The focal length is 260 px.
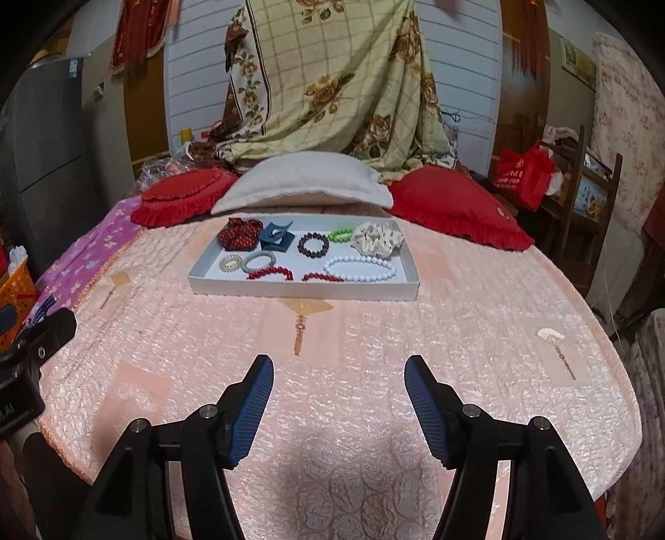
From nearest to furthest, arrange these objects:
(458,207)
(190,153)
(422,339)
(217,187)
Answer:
(422,339), (458,207), (217,187), (190,153)

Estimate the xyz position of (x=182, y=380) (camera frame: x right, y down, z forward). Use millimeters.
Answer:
(-173, 96, 242)

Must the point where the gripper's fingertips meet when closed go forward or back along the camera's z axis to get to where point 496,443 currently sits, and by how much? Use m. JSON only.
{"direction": "back", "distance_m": 0.075}

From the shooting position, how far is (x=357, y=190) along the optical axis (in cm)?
52.2

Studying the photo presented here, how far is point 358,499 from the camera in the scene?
16.3cm

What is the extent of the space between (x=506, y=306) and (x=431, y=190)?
0.36 metres

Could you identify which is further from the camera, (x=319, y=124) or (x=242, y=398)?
(x=319, y=124)

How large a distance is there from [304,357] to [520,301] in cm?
36.8

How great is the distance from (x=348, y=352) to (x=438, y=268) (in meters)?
0.24

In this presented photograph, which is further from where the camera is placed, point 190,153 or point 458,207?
point 190,153

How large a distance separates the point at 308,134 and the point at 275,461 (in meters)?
1.06

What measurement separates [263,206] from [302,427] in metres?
0.52

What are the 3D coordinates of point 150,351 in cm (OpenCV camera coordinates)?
(-24.1, 7.3, 26.6)

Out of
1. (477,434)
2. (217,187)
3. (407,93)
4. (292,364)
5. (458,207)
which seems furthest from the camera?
(407,93)

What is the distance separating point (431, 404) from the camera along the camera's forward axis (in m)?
0.08

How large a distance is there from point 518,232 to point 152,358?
76.9 cm

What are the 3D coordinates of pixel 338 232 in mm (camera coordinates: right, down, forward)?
(8, -121, 488)

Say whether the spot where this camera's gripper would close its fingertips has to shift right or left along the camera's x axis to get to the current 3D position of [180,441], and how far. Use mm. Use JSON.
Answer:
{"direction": "left", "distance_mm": 46}

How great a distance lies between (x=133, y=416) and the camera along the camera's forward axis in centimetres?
19.5

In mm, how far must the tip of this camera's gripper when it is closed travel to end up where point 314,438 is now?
124

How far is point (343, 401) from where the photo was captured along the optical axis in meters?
0.24

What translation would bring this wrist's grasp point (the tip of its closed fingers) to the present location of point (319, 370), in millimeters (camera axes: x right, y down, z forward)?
(-18, 44, 137)

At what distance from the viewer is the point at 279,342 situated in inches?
11.55

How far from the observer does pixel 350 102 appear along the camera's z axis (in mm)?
787

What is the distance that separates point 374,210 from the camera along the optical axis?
58.8cm

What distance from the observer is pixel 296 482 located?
6.84 inches

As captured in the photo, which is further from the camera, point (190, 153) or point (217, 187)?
point (190, 153)
